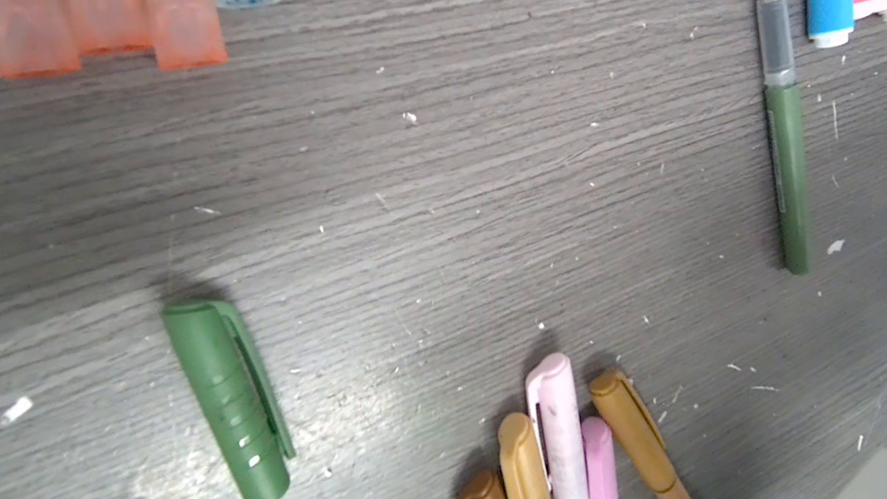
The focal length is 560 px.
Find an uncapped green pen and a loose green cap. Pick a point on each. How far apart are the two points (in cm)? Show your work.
Uncapped green pen: at (788, 165), depth ≈ 23.3 cm
Loose green cap: at (227, 402), depth ≈ 14.3 cm
Difference in the image plane ≈ 20.9 cm
Depth difference = 23.3 − 14.3 = 9.0 cm
Total distance = √(difference in the image plane² + depth difference²) = √(20.9² + 9.0²) = 22.8 cm
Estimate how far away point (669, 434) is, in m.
0.236
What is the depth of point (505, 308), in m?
0.191
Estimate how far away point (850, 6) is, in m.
0.224
